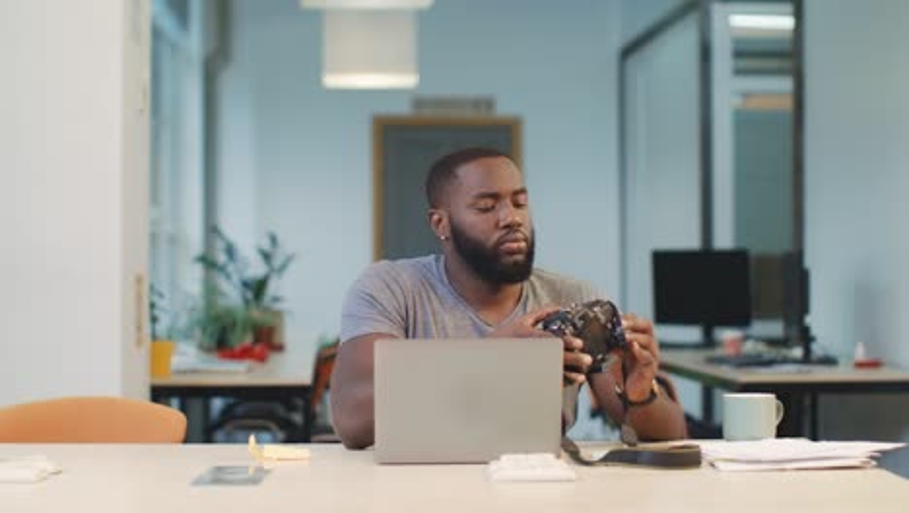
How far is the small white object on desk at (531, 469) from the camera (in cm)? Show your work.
Opposite edges: (486, 470), (573, 469)
Physical size ≈ 14.2 cm
Size in the image = √((573 - 486)² + (470 - 469)²) = 87 px
Focal length ≈ 1350 px
Distance from the camera = focal length × physical size / size in the image = 1350 × 14.2 / 87 = 220.3 cm
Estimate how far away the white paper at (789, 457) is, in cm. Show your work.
Opposite edges: (699, 445), (906, 445)
Physical size ≈ 36.1 cm
Size in the image = 906 - 699 = 207 px
Distance from the camera = focal length × physical size / size in the image = 1350 × 36.1 / 207 = 235.4 cm
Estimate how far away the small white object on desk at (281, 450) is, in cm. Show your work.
Opposite edges: (247, 441), (310, 458)
Physical size ≈ 11.7 cm
Size in the image = √((310 - 247)² + (458 - 441)²) = 65 px
Distance from the camera = focal length × physical size / size in the image = 1350 × 11.7 / 65 = 243.0 cm
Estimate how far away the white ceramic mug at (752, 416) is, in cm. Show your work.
Opposite edges: (722, 415), (783, 415)
Physical size ≈ 11.8 cm
Size in the image = 783 - 722 = 61 px
Distance from the camera = focal length × physical size / size in the image = 1350 × 11.8 / 61 = 261.1 cm
